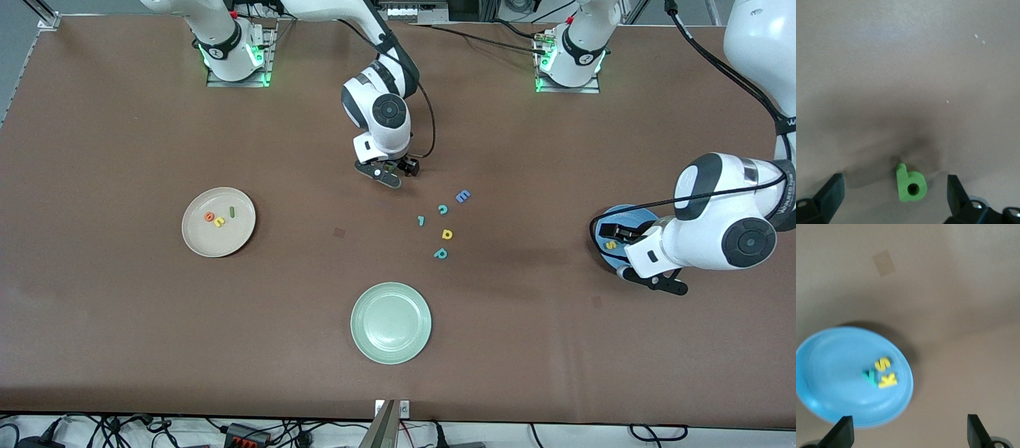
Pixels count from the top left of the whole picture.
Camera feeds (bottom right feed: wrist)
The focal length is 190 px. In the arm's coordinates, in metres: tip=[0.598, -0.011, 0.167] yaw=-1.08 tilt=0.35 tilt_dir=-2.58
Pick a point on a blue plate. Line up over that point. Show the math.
Blue plate: at (827, 373)
Going straight down, the gripper lands at: (914, 339)
Error right in the picture: about -0.153 m
Error up in the picture: about -0.057 m
Picture right, in the arm's axes = (cos(yaw), sin(yaw)) = (cos(-1.08), sin(-1.08)) = (0.471, -0.882)
Picture up, in the arm's axes = (-sin(yaw), cos(yaw)) = (0.882, 0.471)
Move = error right * picture right + error up * picture up = -0.153 * (0.471, -0.882) + (-0.057) * (0.882, 0.471) = (-0.122, 0.108) m
Target = tip + move = (0.598, -0.011) + (-0.122, 0.108) = (0.476, 0.097) m
Distance to move = sqrt((-0.122)^2 + 0.108^2) = 0.163 m
Lined up to begin with (within 0.02 m)? 0.163 >= 0.02, so no
